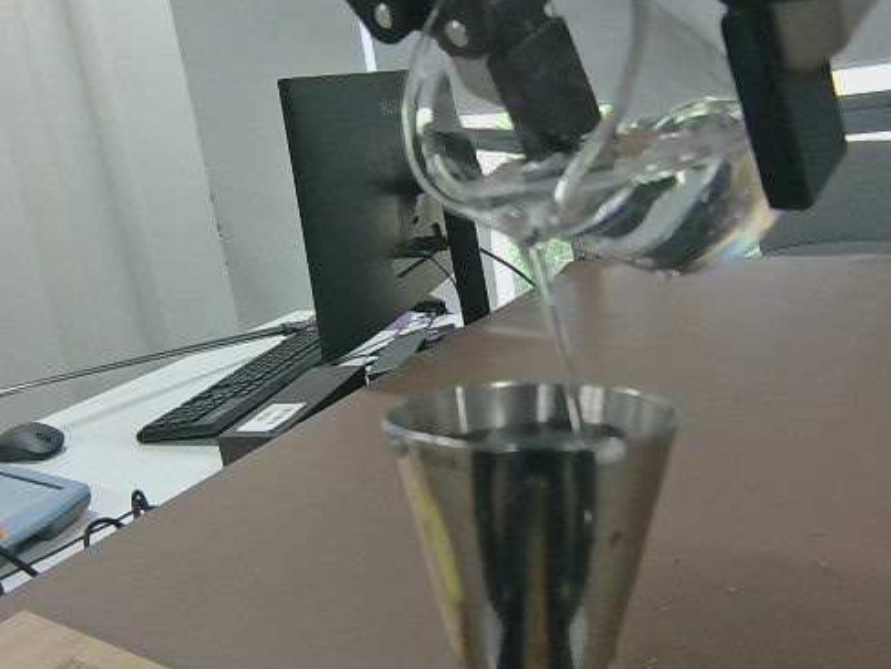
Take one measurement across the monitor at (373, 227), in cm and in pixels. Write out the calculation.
Physical size ~ 31.4 cm
Endpoints: (349, 76), (389, 325)
Apparent size = sqrt((389 - 349)**2 + (325 - 76)**2) = 252 px
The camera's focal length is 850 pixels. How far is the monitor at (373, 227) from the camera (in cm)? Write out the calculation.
Depth = focal length * physical size / apparent size = 850 * 31.4 / 252 = 105.9 cm
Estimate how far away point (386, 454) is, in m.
0.765
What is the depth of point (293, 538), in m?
0.639
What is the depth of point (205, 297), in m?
2.499
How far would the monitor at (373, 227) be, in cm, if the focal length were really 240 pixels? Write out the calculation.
Depth = focal length * physical size / apparent size = 240 * 31.4 / 252 = 29.9 cm
